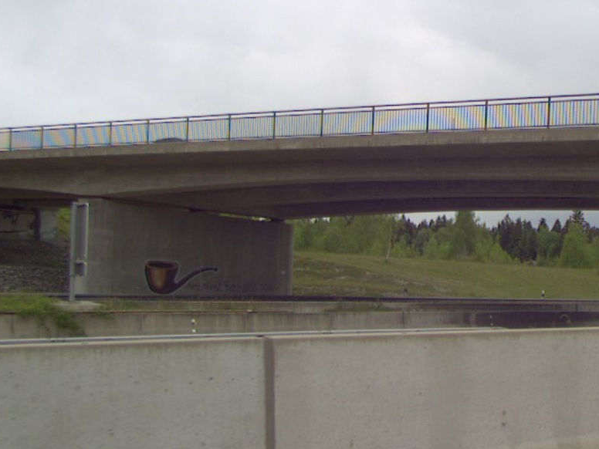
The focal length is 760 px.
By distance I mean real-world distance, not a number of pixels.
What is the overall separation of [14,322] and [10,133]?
24950 mm

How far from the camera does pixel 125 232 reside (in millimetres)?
44123

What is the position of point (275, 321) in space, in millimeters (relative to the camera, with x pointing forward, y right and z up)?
(26775, -793, -3218)

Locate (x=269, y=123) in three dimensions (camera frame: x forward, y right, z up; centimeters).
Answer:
(3479, -118, 424)

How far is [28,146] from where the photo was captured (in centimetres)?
4412

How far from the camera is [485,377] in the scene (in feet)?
16.4

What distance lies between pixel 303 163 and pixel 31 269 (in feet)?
76.7

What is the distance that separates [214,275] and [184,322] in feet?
71.8

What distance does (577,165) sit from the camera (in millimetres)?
28421

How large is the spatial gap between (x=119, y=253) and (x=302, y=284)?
19.4 metres

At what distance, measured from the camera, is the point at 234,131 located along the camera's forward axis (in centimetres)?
3598

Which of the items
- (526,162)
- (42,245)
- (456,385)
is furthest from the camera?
(42,245)

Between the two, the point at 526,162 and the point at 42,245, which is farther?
the point at 42,245

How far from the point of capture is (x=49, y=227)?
6471 centimetres

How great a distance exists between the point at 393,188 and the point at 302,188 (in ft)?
18.5

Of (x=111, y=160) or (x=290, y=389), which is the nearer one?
(x=290, y=389)

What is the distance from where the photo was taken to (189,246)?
46101 mm

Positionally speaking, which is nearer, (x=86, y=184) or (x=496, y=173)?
(x=496, y=173)

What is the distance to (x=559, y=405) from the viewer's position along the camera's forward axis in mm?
5248

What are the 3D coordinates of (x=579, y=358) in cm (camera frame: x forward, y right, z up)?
(539, 208, -96)

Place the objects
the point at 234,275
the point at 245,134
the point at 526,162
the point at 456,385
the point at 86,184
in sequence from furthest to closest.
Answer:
the point at 234,275, the point at 86,184, the point at 245,134, the point at 526,162, the point at 456,385

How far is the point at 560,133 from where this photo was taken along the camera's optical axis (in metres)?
26.9

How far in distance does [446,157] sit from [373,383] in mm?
27936
